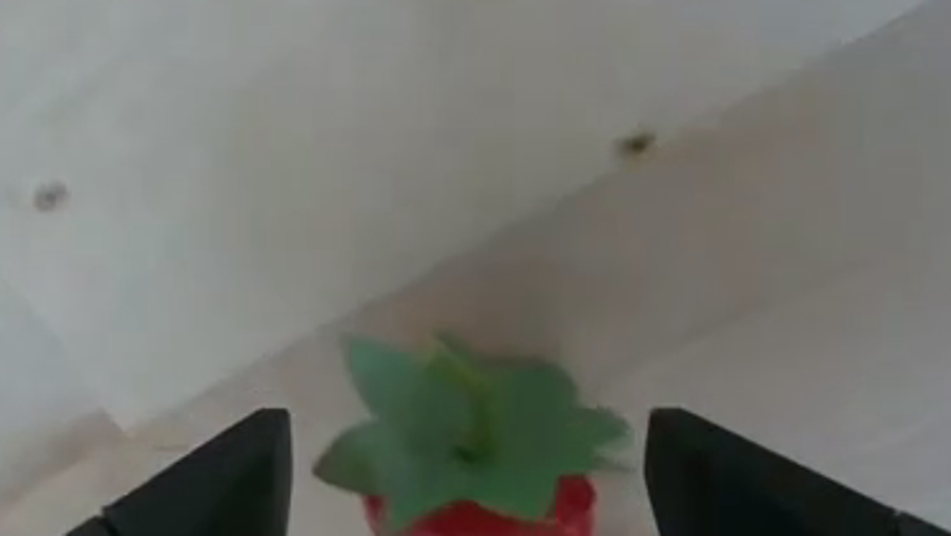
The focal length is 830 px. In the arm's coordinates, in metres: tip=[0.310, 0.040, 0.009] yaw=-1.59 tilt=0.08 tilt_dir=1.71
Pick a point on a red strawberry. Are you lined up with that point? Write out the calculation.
Red strawberry: at (467, 496)
Where the gripper would land: (475, 404)
Offset right in the image ≈ -0.001 m
Offset up in the image ≈ -0.011 m
Image right, in the arm's axes = (cos(yaw), sin(yaw)) = (cos(-1.59), sin(-1.59)) = (-0.019, -1.000)
Image up, in the arm's axes = (-sin(yaw), cos(yaw)) = (1.000, -0.019)
Move = offset right × image right + offset up × image up = -0.001 × (-0.019, -1.000) + (-0.011) × (1.000, -0.019) = (-0.011, 0.001) m
New position = tip + move = (0.310, 0.040) + (-0.011, 0.001) = (0.299, 0.041) m
Distance to move = √((-0.011)² + 0.001²) = 0.011 m
Lined up (within 0.02 m)? 0.011 < 0.02, so yes
